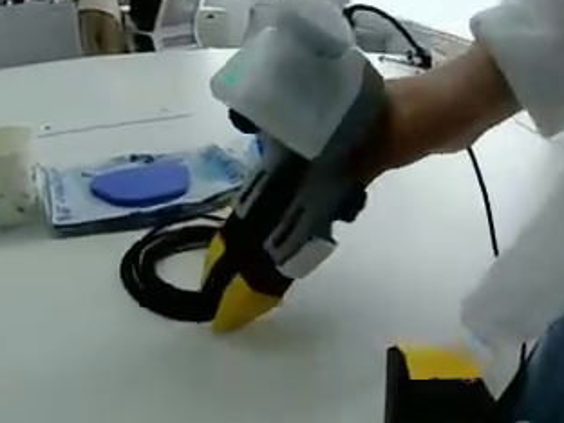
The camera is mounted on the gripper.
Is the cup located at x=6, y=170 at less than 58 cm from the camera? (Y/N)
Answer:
Y
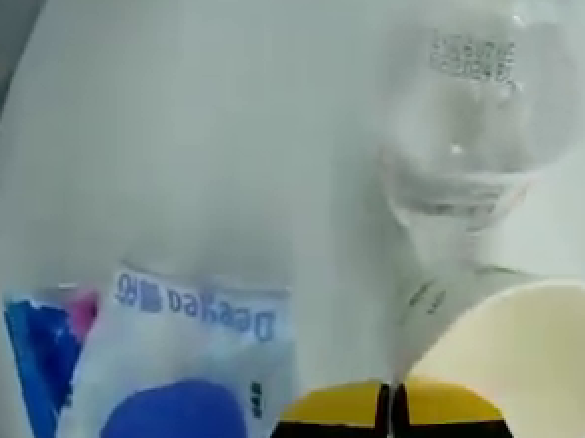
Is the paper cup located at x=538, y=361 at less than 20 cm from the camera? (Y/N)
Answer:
Y
